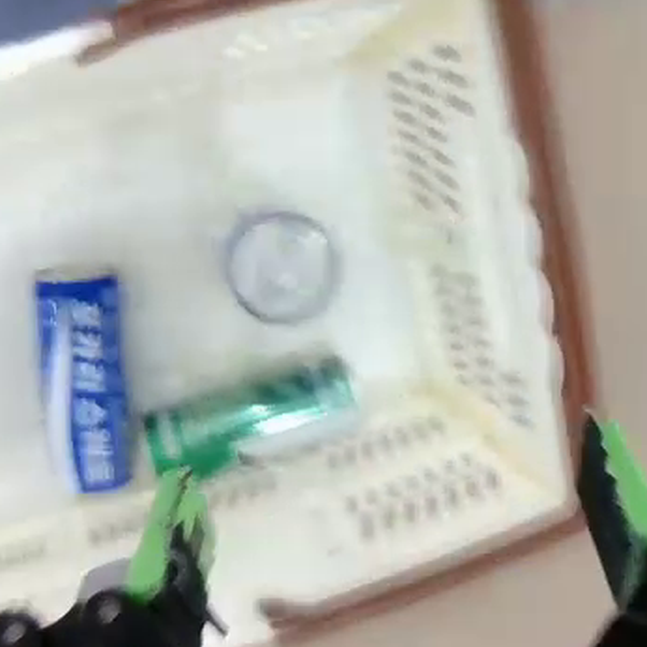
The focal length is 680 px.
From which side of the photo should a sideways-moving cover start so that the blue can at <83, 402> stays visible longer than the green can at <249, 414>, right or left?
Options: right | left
right

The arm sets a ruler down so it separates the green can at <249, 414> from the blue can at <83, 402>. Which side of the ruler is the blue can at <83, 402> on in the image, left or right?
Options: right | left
left

